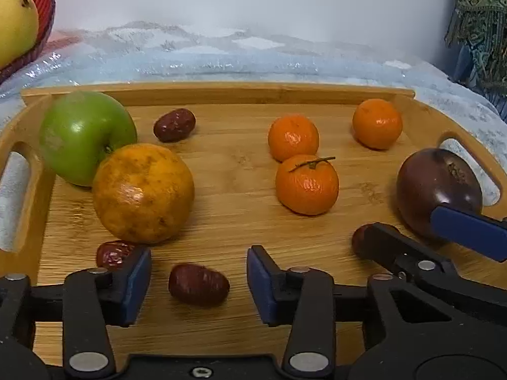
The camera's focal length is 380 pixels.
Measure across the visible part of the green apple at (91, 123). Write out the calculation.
Actual size ~ 5.6 cm
Endpoints: (47, 166), (116, 100)
Size in pixels = sqrt((116 - 47)**2 + (166 - 100)**2) = 95 px
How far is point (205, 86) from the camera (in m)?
0.312
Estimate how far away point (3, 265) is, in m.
0.162
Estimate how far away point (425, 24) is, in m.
0.615
